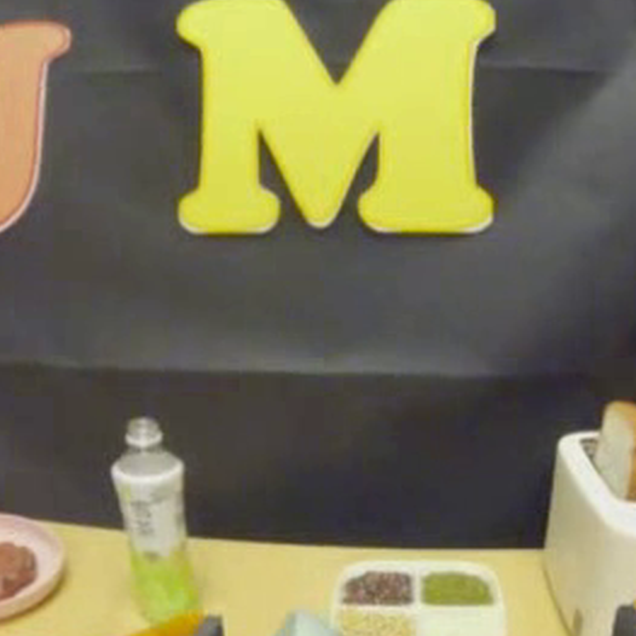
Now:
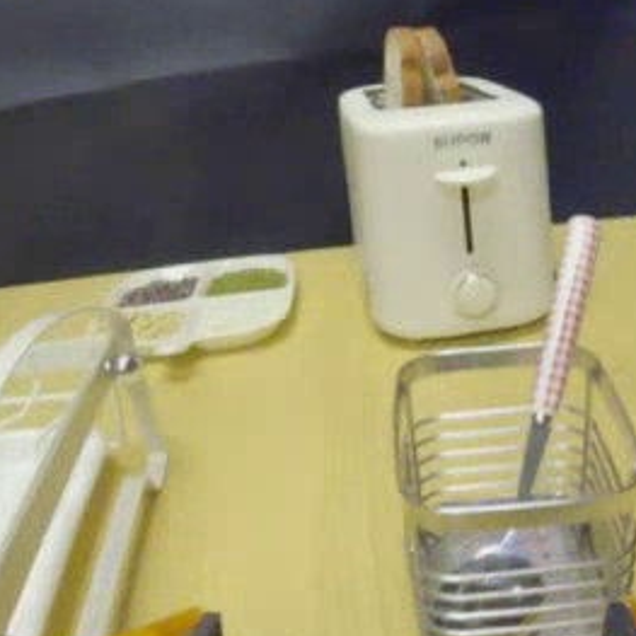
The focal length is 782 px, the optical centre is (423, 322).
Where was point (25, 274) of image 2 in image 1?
[227, 530]
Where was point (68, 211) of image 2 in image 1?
[267, 470]
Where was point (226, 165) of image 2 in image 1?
[424, 465]
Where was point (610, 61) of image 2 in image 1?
out of view
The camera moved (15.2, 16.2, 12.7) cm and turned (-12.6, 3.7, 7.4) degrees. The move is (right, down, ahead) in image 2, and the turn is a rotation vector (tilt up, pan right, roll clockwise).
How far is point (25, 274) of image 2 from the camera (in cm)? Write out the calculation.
Same point in image 1: (227, 530)
Lens distortion: too large to triangulate
Depth by eye ≈ 77.4 cm
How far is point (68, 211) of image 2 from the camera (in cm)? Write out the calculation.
Same point in image 1: (267, 470)
Lens distortion: too large to triangulate
Depth by eye ≈ 75.6 cm
